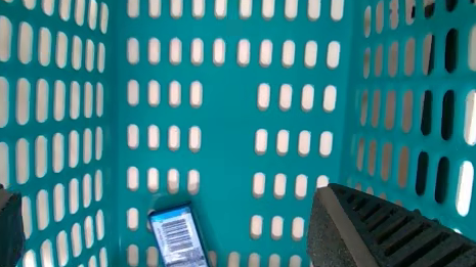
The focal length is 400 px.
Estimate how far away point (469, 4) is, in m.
0.185
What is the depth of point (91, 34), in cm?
29.1
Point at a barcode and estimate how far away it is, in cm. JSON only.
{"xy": [176, 230], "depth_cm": 33.3}
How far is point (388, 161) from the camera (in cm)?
25.9
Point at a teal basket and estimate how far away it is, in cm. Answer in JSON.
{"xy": [115, 70], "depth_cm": 33.2}
